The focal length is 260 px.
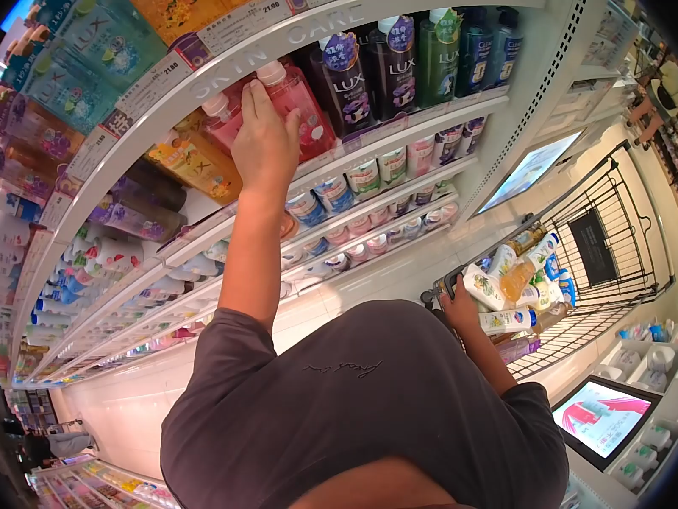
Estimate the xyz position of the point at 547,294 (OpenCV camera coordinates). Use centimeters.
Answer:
(82.9, 15.9, 77.4)

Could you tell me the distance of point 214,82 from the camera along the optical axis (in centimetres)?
20.1

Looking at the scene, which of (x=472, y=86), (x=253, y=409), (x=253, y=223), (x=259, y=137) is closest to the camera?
(x=253, y=409)

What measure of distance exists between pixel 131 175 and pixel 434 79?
60.3 centimetres

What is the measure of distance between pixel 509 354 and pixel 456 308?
319 mm

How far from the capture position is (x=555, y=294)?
30.82 inches

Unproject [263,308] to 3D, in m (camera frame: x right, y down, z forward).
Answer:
(-0.103, 0.075, 0.341)

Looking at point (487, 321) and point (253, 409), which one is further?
point (487, 321)

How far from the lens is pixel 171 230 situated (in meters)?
0.494

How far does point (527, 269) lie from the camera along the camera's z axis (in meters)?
0.741

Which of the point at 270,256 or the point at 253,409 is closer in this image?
the point at 253,409

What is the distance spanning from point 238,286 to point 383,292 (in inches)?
45.46

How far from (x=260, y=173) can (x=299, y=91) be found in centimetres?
14.1

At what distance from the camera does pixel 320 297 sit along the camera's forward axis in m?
1.488

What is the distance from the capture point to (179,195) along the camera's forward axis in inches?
20.25

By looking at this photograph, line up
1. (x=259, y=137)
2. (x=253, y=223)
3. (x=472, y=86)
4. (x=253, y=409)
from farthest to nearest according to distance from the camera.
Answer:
(x=472, y=86) → (x=253, y=223) → (x=259, y=137) → (x=253, y=409)

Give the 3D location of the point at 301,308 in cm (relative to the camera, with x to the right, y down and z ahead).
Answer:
(-21.9, 31.9, 151.1)

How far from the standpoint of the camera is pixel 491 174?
27.95 inches

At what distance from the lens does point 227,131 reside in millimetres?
322

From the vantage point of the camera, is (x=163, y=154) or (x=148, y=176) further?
(x=148, y=176)

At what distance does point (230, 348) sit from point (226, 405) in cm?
8.1

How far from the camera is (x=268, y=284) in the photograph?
0.340 metres

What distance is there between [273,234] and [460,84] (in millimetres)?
467
